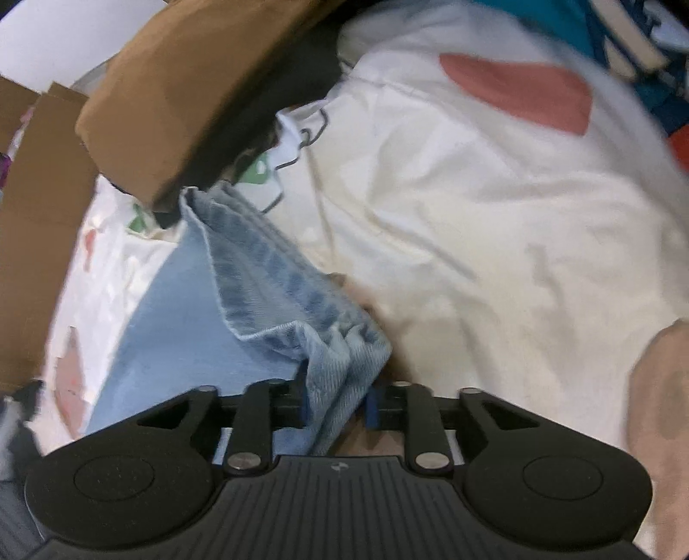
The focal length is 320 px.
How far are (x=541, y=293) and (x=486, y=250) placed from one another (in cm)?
3.5

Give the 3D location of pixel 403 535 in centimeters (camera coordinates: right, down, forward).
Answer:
(1.0, 4.0, 4.2)

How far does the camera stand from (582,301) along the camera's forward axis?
0.391 ft

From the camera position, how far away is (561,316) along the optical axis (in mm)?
124

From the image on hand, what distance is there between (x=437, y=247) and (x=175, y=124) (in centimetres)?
21.8

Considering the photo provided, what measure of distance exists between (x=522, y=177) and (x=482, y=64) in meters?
0.087

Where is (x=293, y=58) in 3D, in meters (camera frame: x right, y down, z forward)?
(-0.035, -0.179, 0.195)

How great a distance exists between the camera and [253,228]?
19.8cm

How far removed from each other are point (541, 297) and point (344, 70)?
0.698ft

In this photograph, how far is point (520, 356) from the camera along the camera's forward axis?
132mm

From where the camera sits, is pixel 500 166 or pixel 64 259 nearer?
pixel 500 166

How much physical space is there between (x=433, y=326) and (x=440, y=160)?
0.089 meters

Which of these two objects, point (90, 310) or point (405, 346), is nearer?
point (405, 346)

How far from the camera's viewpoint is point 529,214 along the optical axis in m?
0.137

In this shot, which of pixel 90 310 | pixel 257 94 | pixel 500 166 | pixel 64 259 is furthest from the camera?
pixel 64 259

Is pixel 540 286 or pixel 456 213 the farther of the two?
pixel 456 213

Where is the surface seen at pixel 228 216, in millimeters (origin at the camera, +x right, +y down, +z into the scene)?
(-74, -52, 201)

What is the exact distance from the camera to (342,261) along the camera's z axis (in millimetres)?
186

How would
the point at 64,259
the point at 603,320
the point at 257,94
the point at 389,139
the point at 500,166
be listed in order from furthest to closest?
the point at 64,259, the point at 257,94, the point at 389,139, the point at 500,166, the point at 603,320

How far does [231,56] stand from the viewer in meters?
0.188

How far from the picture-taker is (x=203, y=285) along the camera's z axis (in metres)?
0.227

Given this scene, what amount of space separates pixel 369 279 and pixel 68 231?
0.631 metres

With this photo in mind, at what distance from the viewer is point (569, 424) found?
112 millimetres
